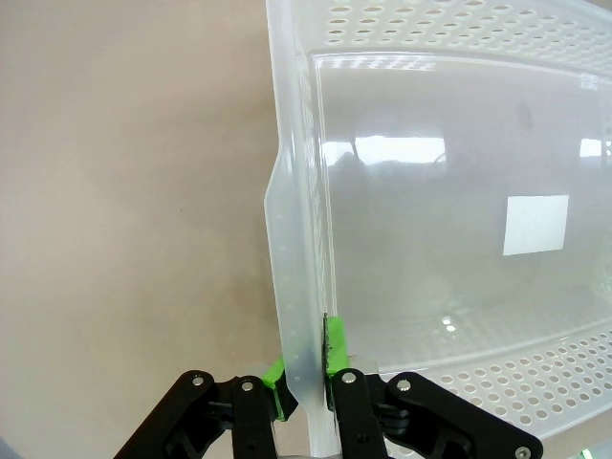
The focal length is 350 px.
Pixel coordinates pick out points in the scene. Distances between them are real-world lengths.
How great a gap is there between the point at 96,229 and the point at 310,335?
158 mm

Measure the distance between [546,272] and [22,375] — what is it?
447 mm

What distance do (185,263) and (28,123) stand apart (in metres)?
0.150

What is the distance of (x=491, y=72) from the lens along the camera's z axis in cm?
15.5

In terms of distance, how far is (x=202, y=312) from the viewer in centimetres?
20.1

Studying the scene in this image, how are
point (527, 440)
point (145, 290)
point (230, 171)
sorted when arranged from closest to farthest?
point (527, 440) < point (230, 171) < point (145, 290)

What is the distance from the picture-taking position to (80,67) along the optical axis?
0.161 m

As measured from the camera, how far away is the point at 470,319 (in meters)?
0.194

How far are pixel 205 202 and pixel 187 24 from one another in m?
0.099

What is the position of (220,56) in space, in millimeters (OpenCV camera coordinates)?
(-44, -92, 160)

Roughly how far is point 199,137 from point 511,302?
0.210m

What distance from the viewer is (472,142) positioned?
166 mm

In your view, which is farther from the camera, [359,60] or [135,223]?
[135,223]

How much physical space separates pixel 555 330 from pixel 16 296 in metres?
0.415

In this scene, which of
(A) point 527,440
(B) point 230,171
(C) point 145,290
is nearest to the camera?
(A) point 527,440

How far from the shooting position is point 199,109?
0.168 m

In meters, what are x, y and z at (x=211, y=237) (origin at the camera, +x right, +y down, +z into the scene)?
(-0.052, 0.002, 0.188)

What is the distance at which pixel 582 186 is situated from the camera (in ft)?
0.556

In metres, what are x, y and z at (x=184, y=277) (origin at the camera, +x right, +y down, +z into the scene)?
(-0.072, 0.026, 0.195)

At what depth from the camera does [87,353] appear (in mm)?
217

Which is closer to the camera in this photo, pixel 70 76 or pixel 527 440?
pixel 527 440

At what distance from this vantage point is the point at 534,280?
18.7 centimetres

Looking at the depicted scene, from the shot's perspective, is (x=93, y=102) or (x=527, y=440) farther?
(x=93, y=102)
